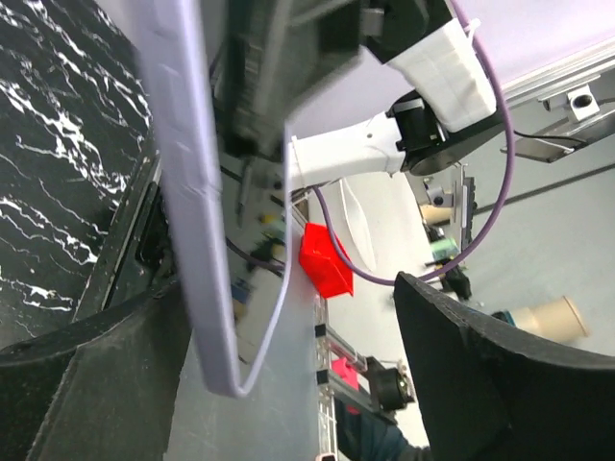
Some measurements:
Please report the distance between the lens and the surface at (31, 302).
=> Around 33.3 cm.
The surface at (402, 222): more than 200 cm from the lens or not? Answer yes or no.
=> Yes.
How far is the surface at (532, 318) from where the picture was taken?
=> Around 210.0 cm.
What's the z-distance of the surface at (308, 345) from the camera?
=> Around 80.7 cm.
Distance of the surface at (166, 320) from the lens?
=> Around 11.5 cm.
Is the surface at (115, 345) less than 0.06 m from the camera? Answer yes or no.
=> No.
